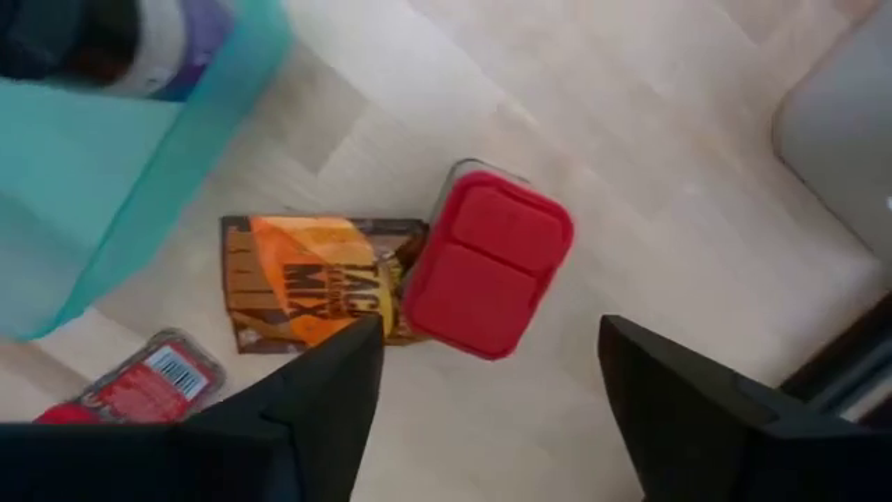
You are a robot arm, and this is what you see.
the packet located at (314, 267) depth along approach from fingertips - 118 millimetres.
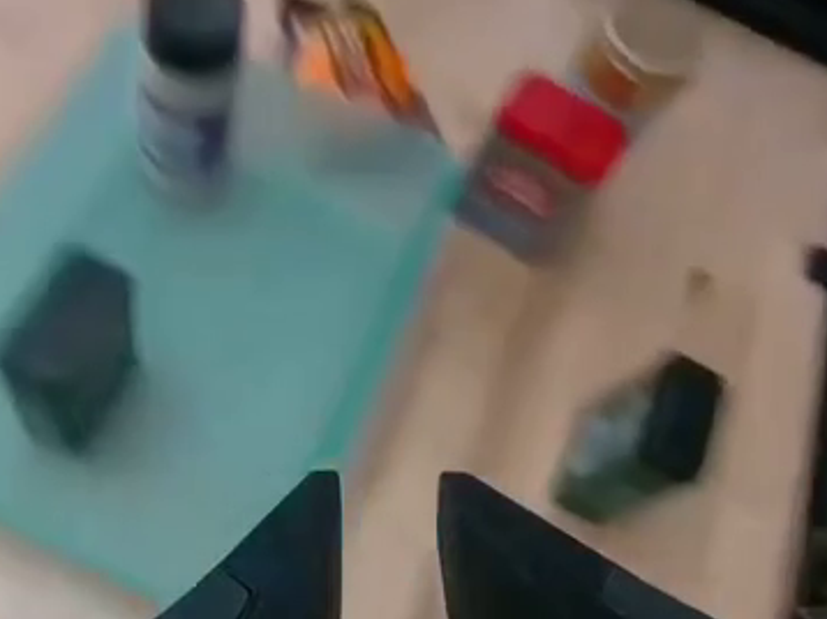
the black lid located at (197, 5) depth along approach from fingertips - 252 millimetres.
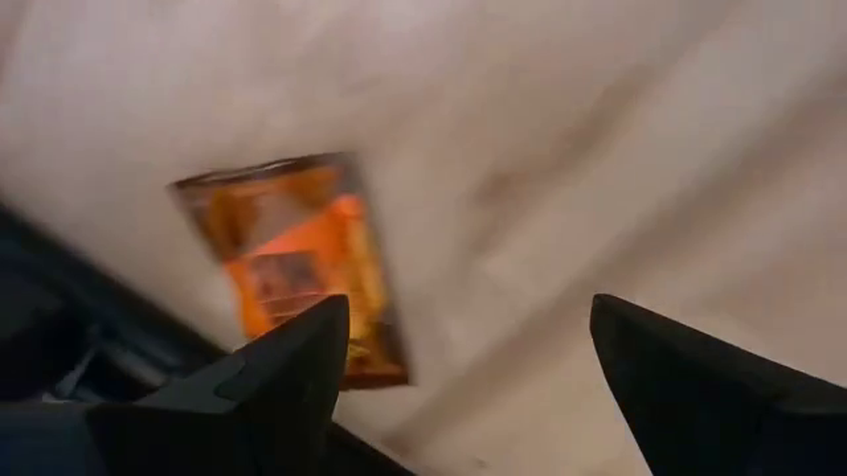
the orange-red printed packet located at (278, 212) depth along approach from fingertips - 73 millimetres.
